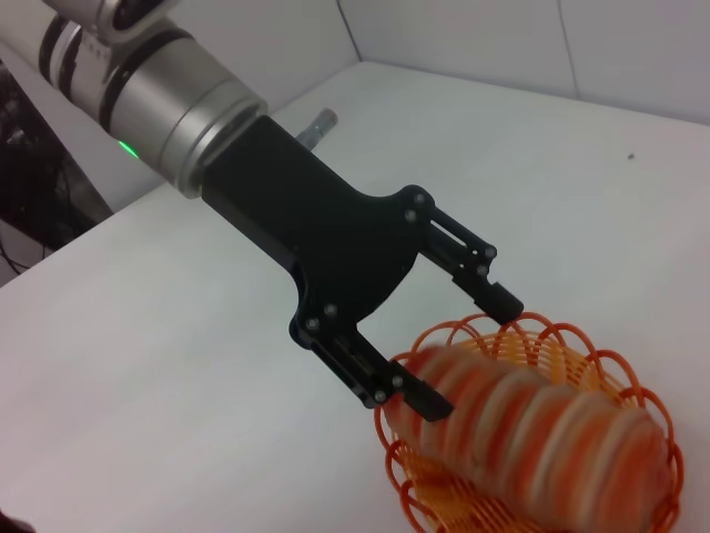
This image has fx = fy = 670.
Input: How far is the spot at pixel <667, 400> from where the picture was taken, in cm? Round it.
Output: 35 cm.
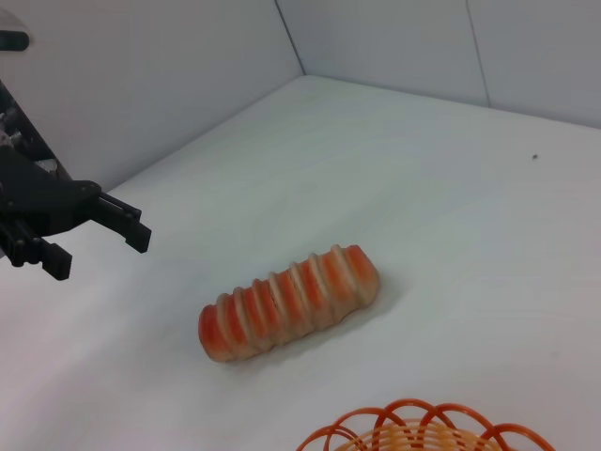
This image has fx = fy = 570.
Input: How far is the spot at pixel <421, 186> from where the picture was taken, in cm? Round it.
Output: 54 cm.
